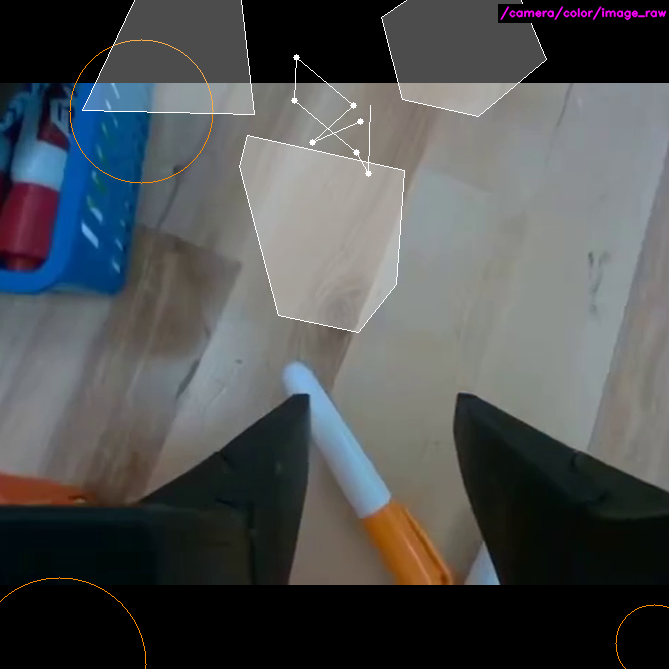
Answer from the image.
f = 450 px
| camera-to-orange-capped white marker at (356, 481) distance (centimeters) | 13.4 |
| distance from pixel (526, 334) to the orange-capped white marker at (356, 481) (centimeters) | 7.7 |
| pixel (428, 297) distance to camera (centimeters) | 15.6 |
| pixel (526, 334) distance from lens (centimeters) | 15.5 |
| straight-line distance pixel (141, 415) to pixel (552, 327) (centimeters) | 14.2 |
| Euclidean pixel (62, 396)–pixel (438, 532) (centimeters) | 12.9 |
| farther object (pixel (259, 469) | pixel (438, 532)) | pixel (438, 532) |
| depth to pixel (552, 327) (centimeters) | 15.6 |
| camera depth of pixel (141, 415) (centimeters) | 14.6 |
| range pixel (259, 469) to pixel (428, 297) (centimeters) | 10.4 |
